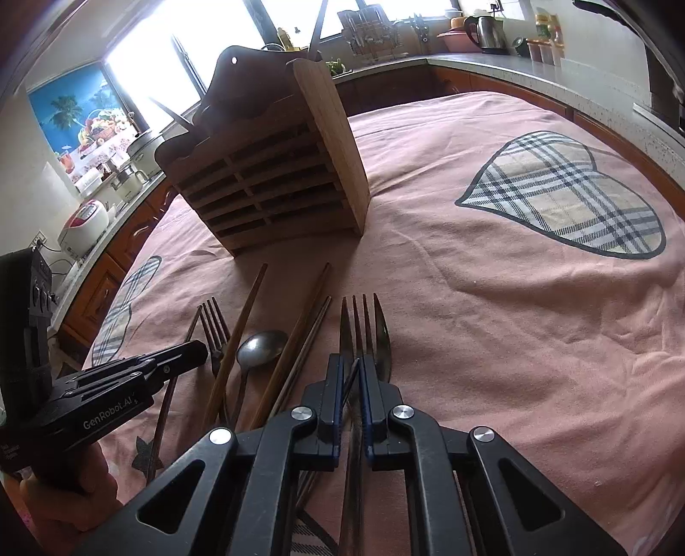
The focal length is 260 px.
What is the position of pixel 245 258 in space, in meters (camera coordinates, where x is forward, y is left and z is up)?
(0.240, 0.093, 0.020)

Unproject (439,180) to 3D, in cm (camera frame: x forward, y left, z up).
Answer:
(21.7, -8.7, 8.9)

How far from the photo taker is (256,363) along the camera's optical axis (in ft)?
0.49

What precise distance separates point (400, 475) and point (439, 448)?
47 millimetres

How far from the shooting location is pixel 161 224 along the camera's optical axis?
0.48 m

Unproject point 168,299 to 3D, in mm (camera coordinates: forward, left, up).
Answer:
(250, 196, -21)

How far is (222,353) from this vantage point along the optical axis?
17.1cm

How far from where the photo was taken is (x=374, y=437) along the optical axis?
2.73 inches

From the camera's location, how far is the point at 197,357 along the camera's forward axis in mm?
163

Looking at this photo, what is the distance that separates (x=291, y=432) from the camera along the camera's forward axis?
0.07 metres

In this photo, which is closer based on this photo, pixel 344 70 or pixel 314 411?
pixel 314 411

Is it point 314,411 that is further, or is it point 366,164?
point 366,164

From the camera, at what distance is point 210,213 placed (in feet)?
0.70

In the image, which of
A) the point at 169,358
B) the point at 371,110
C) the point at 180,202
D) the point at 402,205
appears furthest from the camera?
the point at 371,110

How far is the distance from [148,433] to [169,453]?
36 millimetres

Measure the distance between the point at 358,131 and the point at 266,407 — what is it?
40.0 cm

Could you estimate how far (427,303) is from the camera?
142 millimetres

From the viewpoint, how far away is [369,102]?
1.03m

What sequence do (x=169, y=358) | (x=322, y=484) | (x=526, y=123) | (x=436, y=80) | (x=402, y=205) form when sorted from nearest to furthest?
1. (x=322, y=484)
2. (x=169, y=358)
3. (x=402, y=205)
4. (x=526, y=123)
5. (x=436, y=80)

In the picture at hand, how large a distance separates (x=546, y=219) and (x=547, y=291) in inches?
2.60

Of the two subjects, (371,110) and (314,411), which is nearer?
(314,411)

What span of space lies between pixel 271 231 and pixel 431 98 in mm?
1196

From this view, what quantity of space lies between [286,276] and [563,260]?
195mm
